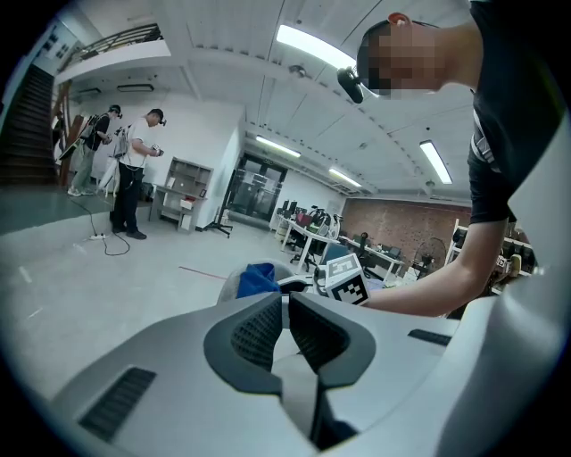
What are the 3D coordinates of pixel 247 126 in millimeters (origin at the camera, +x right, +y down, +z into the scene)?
(-1010, -2688, 3101)

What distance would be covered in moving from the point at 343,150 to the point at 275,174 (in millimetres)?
2592

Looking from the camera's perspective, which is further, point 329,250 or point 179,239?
point 179,239

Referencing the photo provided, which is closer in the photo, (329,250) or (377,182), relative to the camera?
(329,250)

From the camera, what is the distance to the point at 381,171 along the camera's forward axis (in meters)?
3.240

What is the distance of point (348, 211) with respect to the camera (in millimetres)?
5532

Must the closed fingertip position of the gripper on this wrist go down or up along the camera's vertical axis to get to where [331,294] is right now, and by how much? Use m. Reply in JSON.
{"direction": "down", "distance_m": 0.058}

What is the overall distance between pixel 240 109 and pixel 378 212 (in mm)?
5148

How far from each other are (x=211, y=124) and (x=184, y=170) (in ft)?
3.725

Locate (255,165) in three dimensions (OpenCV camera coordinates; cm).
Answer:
(-107.0, -219.0, 462.9)

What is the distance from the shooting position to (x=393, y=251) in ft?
10.244

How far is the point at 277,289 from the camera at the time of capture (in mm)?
238

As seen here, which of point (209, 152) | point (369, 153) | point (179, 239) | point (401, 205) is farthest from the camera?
point (401, 205)

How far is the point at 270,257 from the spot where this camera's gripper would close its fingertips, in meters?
2.661

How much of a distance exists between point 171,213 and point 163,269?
5.743 feet

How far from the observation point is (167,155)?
6.908 feet

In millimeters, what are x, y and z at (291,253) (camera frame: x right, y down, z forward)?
(162, 726, 3361)

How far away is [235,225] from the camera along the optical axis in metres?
4.258

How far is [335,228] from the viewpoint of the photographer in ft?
7.562

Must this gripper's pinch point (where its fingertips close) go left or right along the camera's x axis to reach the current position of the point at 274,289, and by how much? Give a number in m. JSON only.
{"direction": "left", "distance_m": 0.028}

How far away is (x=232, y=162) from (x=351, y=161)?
340.1cm

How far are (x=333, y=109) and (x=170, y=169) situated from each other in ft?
10.528

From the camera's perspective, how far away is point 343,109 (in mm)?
1657

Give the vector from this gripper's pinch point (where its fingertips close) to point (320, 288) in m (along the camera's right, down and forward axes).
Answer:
(0.057, 0.061, 0.115)

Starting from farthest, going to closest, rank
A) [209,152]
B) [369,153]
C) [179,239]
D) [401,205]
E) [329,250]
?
[401,205]
[369,153]
[209,152]
[179,239]
[329,250]

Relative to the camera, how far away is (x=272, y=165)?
186.83 inches
